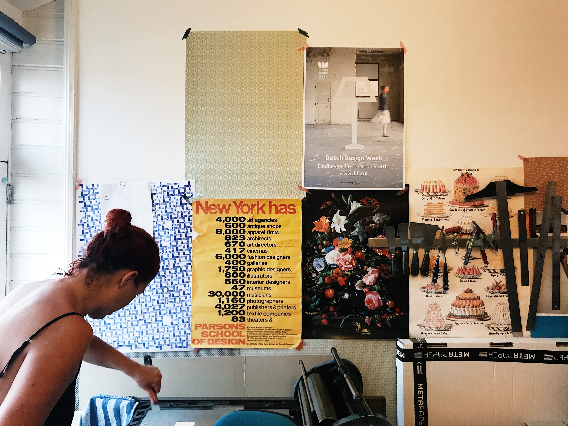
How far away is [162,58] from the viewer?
1.61 meters

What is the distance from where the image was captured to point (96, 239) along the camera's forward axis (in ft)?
3.57

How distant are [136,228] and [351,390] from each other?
90 centimetres

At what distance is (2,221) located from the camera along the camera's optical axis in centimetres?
160

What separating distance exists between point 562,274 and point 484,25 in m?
1.20

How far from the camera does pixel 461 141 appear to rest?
1607mm

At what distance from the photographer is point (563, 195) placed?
1.60 metres

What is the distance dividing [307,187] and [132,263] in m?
0.82

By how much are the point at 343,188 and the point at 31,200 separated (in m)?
1.47

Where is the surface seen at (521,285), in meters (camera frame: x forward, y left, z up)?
(1.59, -1.09, -0.33)

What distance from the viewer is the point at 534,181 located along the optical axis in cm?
160

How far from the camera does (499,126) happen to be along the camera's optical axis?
161 centimetres

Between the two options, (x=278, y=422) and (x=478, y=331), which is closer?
(x=278, y=422)

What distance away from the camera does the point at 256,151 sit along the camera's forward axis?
160 centimetres

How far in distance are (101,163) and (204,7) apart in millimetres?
868

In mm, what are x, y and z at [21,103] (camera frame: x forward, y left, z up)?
(1635, 1242, 517)

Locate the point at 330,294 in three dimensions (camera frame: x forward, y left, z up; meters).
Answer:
(1.58, -0.21, -0.37)

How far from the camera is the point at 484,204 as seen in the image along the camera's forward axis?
5.24 feet

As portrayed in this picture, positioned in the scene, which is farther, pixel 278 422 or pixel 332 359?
pixel 332 359

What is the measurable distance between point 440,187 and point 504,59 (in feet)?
2.17
